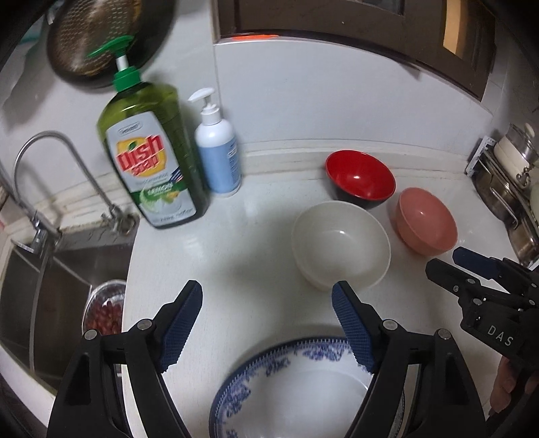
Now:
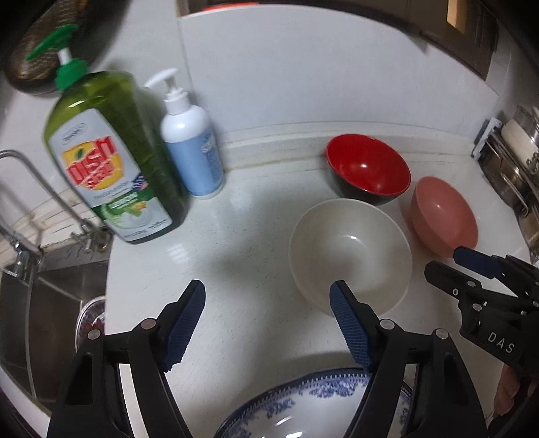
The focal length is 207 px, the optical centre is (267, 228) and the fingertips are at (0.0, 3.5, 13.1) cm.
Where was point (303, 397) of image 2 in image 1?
[297, 357]
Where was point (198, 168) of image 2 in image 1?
[222, 170]
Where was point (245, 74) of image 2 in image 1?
[264, 97]
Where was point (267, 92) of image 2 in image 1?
[281, 112]
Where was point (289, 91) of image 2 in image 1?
[299, 113]
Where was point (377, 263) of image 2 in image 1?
[363, 256]
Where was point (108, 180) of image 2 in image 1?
[151, 170]
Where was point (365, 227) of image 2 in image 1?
[355, 225]
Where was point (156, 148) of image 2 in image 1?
[192, 150]
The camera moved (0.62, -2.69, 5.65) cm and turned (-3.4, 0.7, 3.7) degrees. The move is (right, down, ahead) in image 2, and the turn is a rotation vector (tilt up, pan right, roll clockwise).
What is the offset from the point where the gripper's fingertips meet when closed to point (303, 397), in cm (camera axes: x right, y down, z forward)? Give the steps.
Same point in image 1: (297, 357)
Lens distortion: too large to triangulate
Depth ≈ 13.4 cm
Right of the camera ≈ 3.1 cm
Down from the camera ≈ 14.7 cm
From the fingertips = (right, down, depth) - fingertips = (3.1, 14.7, 13.4) - (0.0, 3.5, 13.1) = (3.1, 11.2, 0.3) cm
Between the fingers? no
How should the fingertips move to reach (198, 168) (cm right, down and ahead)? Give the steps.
Same point in image 1: (222, 170)
Lens distortion: too large to triangulate
Depth ≈ 23.1 cm
Right of the camera ≈ -8.2 cm
Down from the camera ≈ -7.2 cm
From the fingertips = (right, down, depth) - fingertips = (-8.2, -7.2, 23.1) - (0.0, 3.5, 13.1) = (-8.2, -10.7, 10.0) cm
Between the fingers? no
